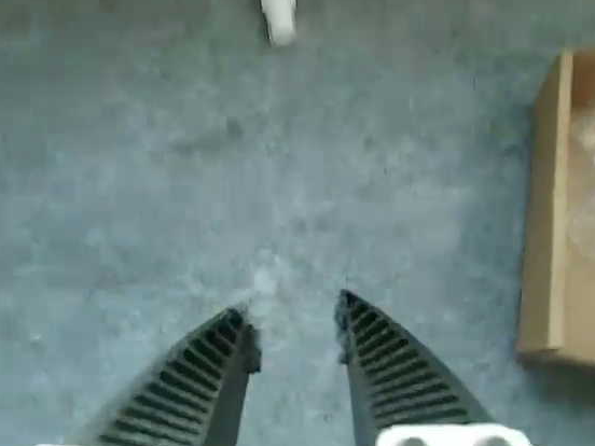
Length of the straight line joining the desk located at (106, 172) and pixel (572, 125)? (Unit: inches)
Taking depth into account, the desk located at (106, 172) and pixel (572, 125) are 10.5 in apart.
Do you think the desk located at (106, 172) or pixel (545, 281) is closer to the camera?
Of the desk located at (106, 172) and pixel (545, 281), the lower depth value goes to pixel (545, 281).
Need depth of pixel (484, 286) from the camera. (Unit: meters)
Relative to the camera, pixel (484, 286) sits at a depth of 0.249 m.
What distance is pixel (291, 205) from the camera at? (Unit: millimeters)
Looking through the camera, pixel (291, 205) is about 274 mm away.
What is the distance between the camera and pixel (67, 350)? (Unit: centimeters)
Along the camera's viewing axis, pixel (67, 350) is 25.9 cm out.
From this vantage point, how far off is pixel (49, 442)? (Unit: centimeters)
The z-distance from the camera to pixel (49, 442) is 24.5 cm.
